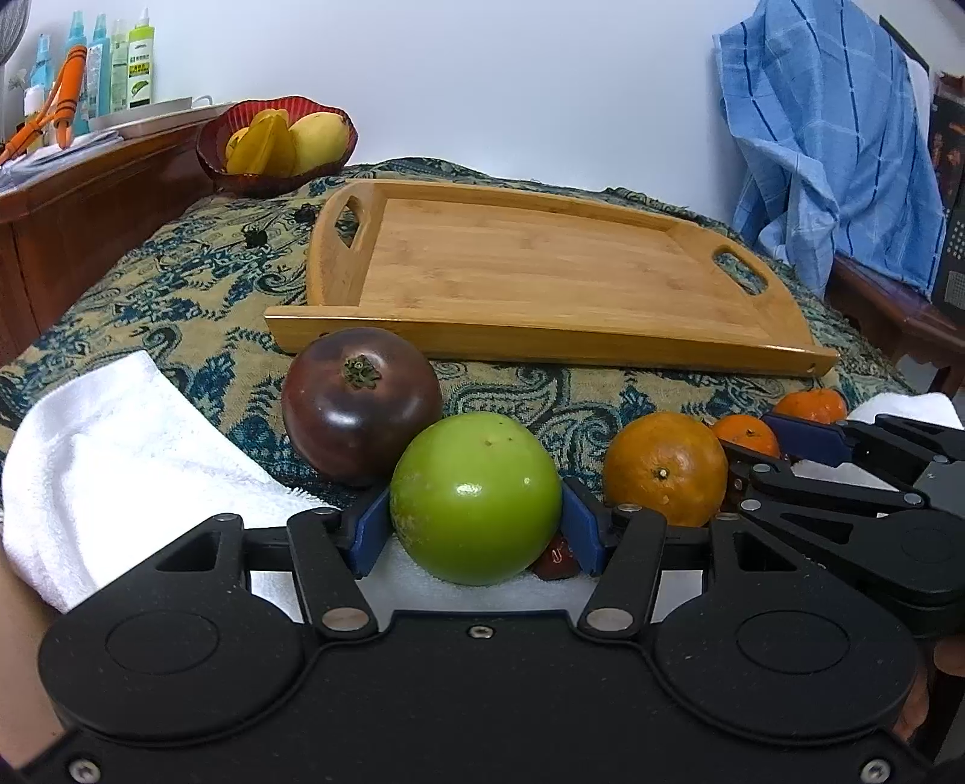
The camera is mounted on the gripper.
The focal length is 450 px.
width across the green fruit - 5.1 centimetres
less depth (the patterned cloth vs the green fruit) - the green fruit
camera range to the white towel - 14.3 centimetres
